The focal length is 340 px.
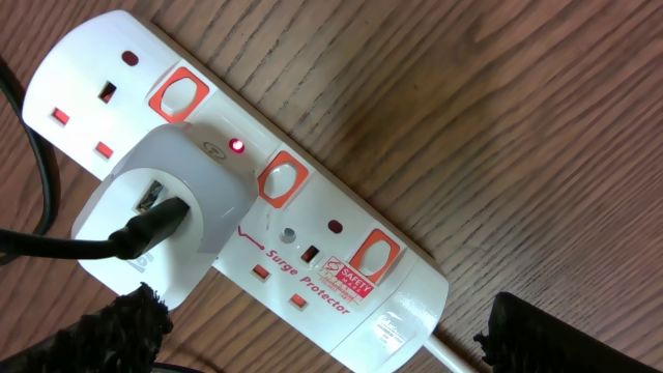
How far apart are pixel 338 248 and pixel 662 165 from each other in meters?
0.158

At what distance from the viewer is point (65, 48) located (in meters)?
0.133

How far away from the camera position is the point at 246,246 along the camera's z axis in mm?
150

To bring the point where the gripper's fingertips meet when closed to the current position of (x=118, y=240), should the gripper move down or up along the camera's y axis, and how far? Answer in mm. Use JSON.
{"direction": "up", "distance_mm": 20}

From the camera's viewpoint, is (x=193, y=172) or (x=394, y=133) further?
(x=394, y=133)

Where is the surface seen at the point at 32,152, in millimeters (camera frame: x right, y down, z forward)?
(-153, -17, 172)

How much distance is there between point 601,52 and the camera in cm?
14.7

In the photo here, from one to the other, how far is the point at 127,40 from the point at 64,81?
0.104 feet

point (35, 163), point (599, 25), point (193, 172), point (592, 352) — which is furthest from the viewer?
point (35, 163)

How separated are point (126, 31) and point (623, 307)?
272 mm

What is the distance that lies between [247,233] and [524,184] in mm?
134

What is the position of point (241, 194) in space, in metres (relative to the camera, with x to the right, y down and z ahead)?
(-0.031, 0.003, 0.119)

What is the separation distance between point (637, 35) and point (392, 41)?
0.347ft

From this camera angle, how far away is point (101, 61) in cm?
13.4

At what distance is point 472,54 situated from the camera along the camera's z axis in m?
0.150

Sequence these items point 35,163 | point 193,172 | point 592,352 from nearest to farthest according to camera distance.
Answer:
point 592,352 → point 193,172 → point 35,163

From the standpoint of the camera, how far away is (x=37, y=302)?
19.4 cm

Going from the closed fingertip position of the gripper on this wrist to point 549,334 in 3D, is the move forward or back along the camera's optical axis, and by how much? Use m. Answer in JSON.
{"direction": "back", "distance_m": 0.025}

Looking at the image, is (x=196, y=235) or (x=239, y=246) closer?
(x=196, y=235)

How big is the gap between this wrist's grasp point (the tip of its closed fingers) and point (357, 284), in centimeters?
5.9

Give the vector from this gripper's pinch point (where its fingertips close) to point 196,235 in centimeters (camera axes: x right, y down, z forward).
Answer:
(-4.4, -1.8, 1.8)

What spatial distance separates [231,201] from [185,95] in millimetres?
54

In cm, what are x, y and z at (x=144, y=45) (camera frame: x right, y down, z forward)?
(-7.5, -5.7, 13.5)

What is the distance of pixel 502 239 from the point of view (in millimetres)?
170

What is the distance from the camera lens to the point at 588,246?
0.169 metres

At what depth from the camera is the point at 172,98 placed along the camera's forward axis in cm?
13.8

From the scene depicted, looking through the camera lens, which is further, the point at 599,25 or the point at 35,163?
the point at 35,163
